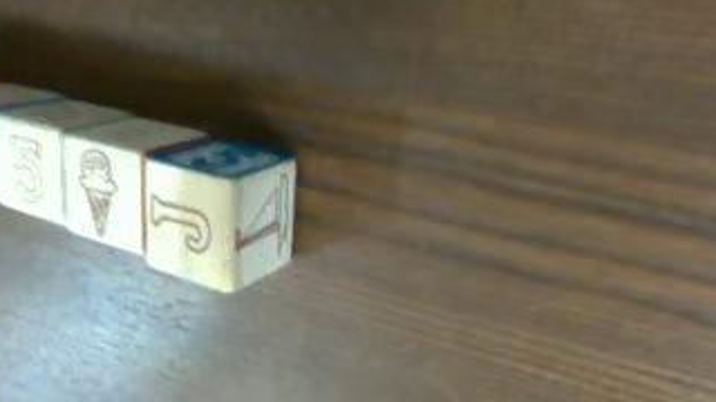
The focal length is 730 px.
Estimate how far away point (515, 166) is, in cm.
16.8
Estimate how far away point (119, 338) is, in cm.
25.4
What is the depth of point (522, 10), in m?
0.159
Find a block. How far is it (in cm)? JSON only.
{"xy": [222, 184], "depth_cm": 17.4}
